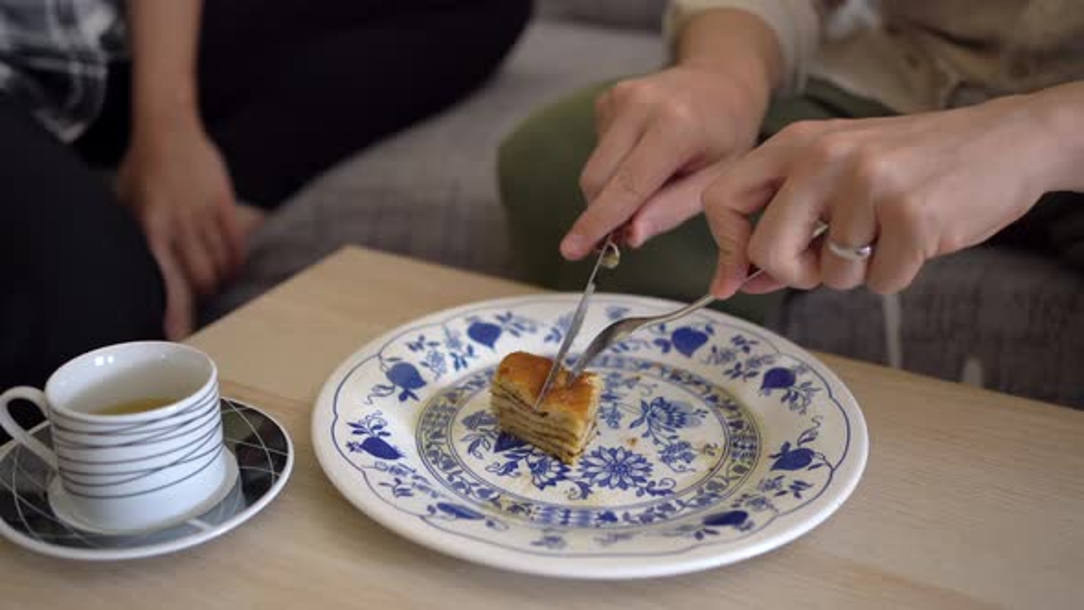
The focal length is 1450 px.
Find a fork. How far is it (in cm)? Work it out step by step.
Position in the image: (647, 320)
Edges: (568, 375), (827, 228)
Apparent size = sqrt((827 - 568)^2 + (375 - 228)^2) = 298 px
True size: about 13.7 cm
Distance from the camera = focal length * true size / apparent size = 1450 * 13.7 / 298 = 66.7 cm
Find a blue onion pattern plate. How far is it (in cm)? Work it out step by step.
Position in the image: (643, 471)
Edges: (313, 432), (864, 449)
Apparent size = sqrt((864 - 313)^2 + (449 - 432)^2) = 551 px
True size: about 23.6 cm
Distance from the camera = focal length * true size / apparent size = 1450 * 23.6 / 551 = 62.1 cm
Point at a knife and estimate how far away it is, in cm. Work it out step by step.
Position in the image: (579, 313)
Edges: (535, 408), (612, 234)
Apparent size = sqrt((612 - 535)^2 + (408 - 234)^2) = 190 px
True size: about 8.9 cm
Distance from the camera = focal length * true size / apparent size = 1450 * 8.9 / 190 = 67.9 cm
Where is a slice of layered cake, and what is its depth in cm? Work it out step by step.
Position in the image: (553, 410)
Edges: (496, 372), (592, 436)
Apparent size = sqrt((592 - 496)^2 + (436 - 372)^2) = 115 px
True size: about 5.0 cm
Distance from the camera = focal length * true size / apparent size = 1450 * 5.0 / 115 = 63.0 cm
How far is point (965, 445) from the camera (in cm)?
62.4
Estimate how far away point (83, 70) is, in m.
0.950
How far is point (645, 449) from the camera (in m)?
0.630
